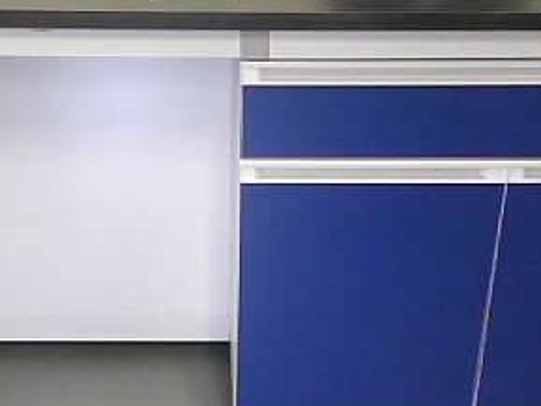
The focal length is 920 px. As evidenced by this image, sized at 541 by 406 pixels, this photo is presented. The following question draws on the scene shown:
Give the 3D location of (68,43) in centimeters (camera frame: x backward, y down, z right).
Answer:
(-125.3, -21.6, -27.4)

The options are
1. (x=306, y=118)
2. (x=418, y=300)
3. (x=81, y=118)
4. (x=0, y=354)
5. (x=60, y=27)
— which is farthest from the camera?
(x=0, y=354)

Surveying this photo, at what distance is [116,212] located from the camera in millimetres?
1747

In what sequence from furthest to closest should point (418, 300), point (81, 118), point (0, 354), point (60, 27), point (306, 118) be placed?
1. point (0, 354)
2. point (81, 118)
3. point (418, 300)
4. point (306, 118)
5. point (60, 27)

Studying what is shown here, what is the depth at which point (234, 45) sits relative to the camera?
1272 millimetres

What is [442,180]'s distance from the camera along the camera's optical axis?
1.365m

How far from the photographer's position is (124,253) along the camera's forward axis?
1.781 m

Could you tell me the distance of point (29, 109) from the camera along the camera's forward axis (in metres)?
1.665

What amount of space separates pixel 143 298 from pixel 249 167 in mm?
578

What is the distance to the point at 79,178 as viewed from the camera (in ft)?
5.636

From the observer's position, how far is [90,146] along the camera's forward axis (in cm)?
169.6

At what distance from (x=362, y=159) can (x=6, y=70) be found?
690 mm

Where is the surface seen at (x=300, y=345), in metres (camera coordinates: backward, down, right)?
(-1.457, 0.225, 0.047)

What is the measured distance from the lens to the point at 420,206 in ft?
4.521

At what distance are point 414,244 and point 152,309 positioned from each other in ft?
2.103

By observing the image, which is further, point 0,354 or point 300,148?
point 0,354

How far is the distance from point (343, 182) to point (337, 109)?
111 mm

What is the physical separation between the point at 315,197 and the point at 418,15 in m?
0.295

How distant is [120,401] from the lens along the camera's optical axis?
1.705m

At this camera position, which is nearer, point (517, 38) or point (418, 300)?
point (517, 38)

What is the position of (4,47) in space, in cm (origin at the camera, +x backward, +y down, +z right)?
(-124.9, -21.1, -36.0)

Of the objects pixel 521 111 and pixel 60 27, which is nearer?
pixel 60 27

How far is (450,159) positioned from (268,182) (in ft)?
0.863
